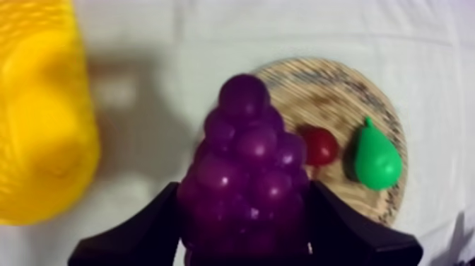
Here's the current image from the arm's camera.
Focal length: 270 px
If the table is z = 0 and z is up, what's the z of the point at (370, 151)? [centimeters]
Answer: 4.5
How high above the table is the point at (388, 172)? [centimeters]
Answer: 6.3
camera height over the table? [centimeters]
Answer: 33.0
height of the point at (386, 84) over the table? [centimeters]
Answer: 0.0
